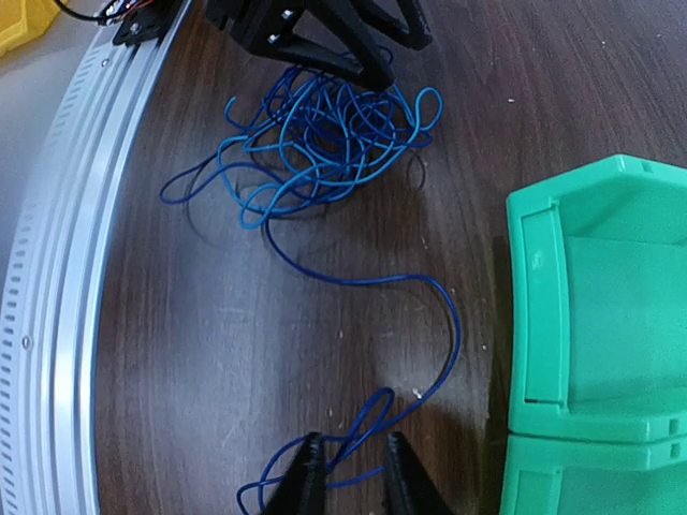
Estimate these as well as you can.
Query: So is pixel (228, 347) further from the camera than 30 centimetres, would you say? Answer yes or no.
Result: no
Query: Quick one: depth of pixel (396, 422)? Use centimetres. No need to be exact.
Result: 18 centimetres
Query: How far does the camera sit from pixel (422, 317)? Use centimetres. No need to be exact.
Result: 19 centimetres
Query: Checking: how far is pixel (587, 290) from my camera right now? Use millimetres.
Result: 185 millimetres
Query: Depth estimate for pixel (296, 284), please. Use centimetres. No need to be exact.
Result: 20 centimetres
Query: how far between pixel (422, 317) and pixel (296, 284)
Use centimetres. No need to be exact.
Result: 7 centimetres
